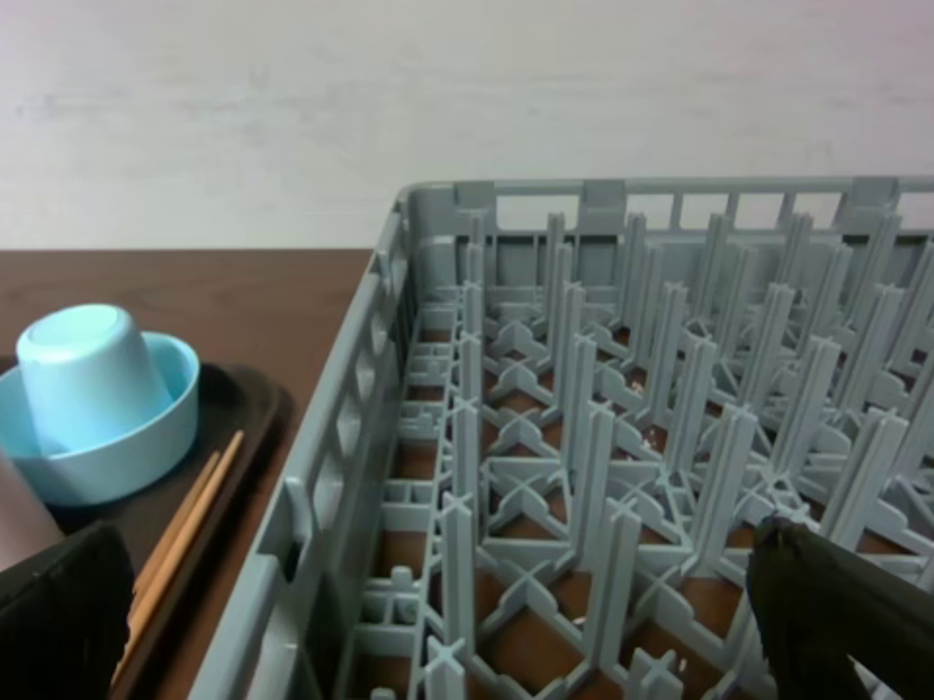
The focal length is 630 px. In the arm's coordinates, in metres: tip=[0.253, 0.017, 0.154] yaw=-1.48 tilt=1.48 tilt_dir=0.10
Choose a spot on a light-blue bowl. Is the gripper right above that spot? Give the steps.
Light-blue bowl: at (84, 477)
Where the gripper would land: below the picture
Gap right in the picture ≈ -0.185 m
Gap up in the picture ≈ 0.178 m
Picture right, in the arm's axes = (cos(yaw), sin(yaw)) = (cos(-1.48), sin(-1.48)) = (0.091, -0.996)
Picture up, in the arm's axes = (-sin(yaw), cos(yaw)) = (0.996, 0.091)
Move = gap right × picture right + gap up × picture up = -0.185 × (0.091, -0.996) + 0.178 × (0.996, 0.091) = (0.160, 0.200) m
Target = tip + move = (0.253, 0.017) + (0.160, 0.200) = (0.413, 0.217) m
Length of the move = √(0.160² + 0.200²) = 0.256 m
Lined up (within 0.02 m)? 0.256 ≥ 0.02, so no
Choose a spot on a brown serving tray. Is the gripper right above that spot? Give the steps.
Brown serving tray: at (244, 399)
Where the gripper would land: below the picture
Gap right in the picture ≈ -0.127 m
Gap up in the picture ≈ 0.264 m
Picture right, in the arm's axes = (cos(yaw), sin(yaw)) = (cos(-1.48), sin(-1.48)) = (0.091, -0.996)
Picture up, in the arm's axes = (-sin(yaw), cos(yaw)) = (0.996, 0.091)
Move = gap right × picture right + gap up × picture up = -0.127 × (0.091, -0.996) + 0.264 × (0.996, 0.091) = (0.251, 0.151) m
Target = tip + move = (0.253, 0.017) + (0.251, 0.151) = (0.504, 0.168) m
Length of the move = √(0.251² + 0.151²) = 0.293 m
Lined up (within 0.02 m)? 0.293 ≥ 0.02, so no
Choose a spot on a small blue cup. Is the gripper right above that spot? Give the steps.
Small blue cup: at (96, 391)
Where the gripper would land: below the picture
Gap right in the picture ≈ -0.170 m
Gap up in the picture ≈ 0.192 m
Picture right, in the arm's axes = (cos(yaw), sin(yaw)) = (cos(-1.48), sin(-1.48)) = (0.091, -0.996)
Picture up, in the arm's axes = (-sin(yaw), cos(yaw)) = (0.996, 0.091)
Move = gap right × picture right + gap up × picture up = -0.170 × (0.091, -0.996) + 0.192 × (0.996, 0.091) = (0.176, 0.187) m
Target = tip + move = (0.253, 0.017) + (0.176, 0.187) = (0.429, 0.204) m
Length of the move = √(0.176² + 0.187²) = 0.257 m
Lined up (within 0.02 m)? 0.257 ≥ 0.02, so no
